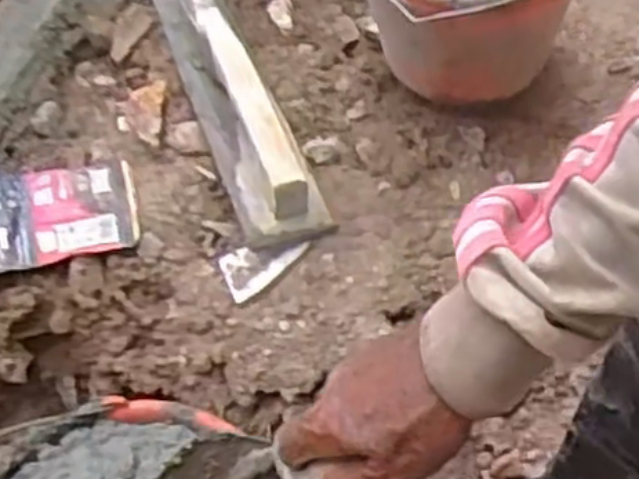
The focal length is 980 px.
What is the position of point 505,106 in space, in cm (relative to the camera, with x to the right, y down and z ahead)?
(17.9, -12.8, 93.2)

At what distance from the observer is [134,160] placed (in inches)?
36.96

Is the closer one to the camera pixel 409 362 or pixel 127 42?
pixel 409 362

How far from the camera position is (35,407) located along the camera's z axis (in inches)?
36.63

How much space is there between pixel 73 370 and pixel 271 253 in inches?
8.10

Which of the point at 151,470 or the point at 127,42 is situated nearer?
the point at 151,470

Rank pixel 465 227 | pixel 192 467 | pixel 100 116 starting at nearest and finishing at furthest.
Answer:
pixel 465 227, pixel 192 467, pixel 100 116

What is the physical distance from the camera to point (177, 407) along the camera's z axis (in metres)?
0.828

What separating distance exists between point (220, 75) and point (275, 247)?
176 mm

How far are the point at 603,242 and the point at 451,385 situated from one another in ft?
0.324

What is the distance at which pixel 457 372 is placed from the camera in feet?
1.462

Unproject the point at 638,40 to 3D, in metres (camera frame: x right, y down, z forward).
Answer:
(0.396, -0.248, 1.187)

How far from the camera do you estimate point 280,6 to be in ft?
3.368

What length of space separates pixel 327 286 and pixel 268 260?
0.201 ft

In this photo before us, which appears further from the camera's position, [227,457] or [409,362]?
[227,457]

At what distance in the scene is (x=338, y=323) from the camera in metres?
0.834

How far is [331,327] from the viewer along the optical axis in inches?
32.76

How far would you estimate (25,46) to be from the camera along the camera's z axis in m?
0.995

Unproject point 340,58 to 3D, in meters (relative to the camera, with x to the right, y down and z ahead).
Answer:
(0.022, -0.183, 0.996)

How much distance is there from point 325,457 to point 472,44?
43.0cm

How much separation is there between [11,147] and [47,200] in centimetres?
8.1

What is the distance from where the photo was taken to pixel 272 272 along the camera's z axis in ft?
2.836

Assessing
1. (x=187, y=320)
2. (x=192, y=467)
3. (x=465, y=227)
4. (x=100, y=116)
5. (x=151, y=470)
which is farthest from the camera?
(x=100, y=116)
